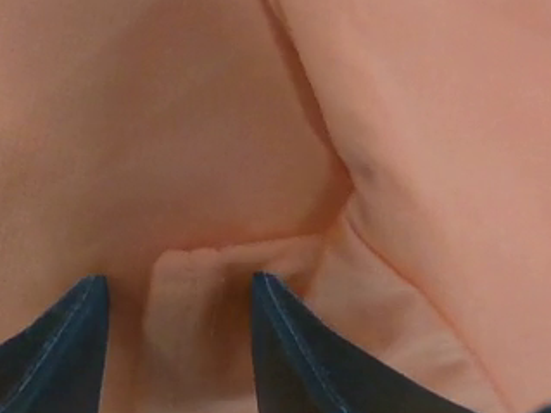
Q1. Distance from the cloth @ (201, 280) to point (230, 386)?
[1] 1.2in
[2] 4.2in
[3] 7.9in
[4] 2.2in
A1. 1

Q2. Could you estimate how far point (232, 173) is from the camera?
[1] 5.8in
[2] 3.4in
[3] 10.2in
A2. 1

Q3. Give me the range from the camera to the cloth @ (201, 280).
[1] 6.1in
[2] 3.1in
[3] 8.5in
[4] 4.3in
A3. 1

Q4. Give me the direct distance from point (531, 120) to point (484, 64).
[1] 0.7in
[2] 1.2in
[3] 2.0in
[4] 3.5in
A4. 1

Q5. Camera distance of point (484, 64)?
[1] 6.0in
[2] 3.2in
A5. 1

